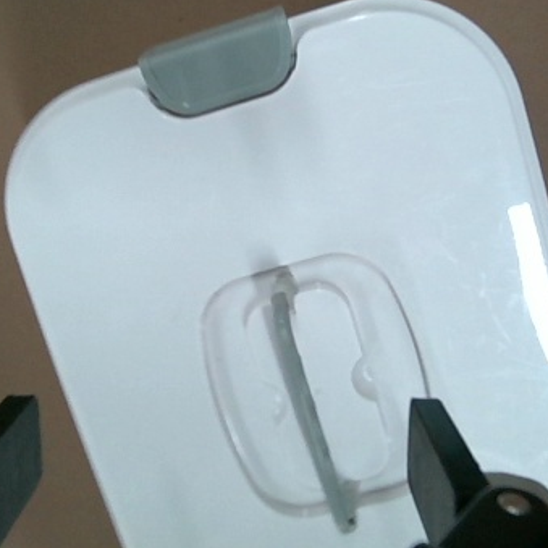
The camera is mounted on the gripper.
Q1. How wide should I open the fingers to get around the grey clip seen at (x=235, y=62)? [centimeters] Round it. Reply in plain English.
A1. The real-world width of the grey clip seen at (x=235, y=62) is close to 3 cm.

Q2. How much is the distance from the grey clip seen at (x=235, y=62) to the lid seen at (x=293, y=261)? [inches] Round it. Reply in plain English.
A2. The lid seen at (x=293, y=261) lies at a distance from the grey clip seen at (x=235, y=62) of about 4 in.

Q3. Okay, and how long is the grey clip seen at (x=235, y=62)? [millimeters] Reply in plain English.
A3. Measured end to end, the grey clip seen at (x=235, y=62) is approximately 63 mm.

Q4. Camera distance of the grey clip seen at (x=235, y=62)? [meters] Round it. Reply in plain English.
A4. The estimated depth of the grey clip seen at (x=235, y=62) from the camera is 0.26 m.

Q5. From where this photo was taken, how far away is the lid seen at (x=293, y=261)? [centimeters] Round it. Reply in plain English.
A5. In this image, the depth of the lid seen at (x=293, y=261) is roughly 28 cm.

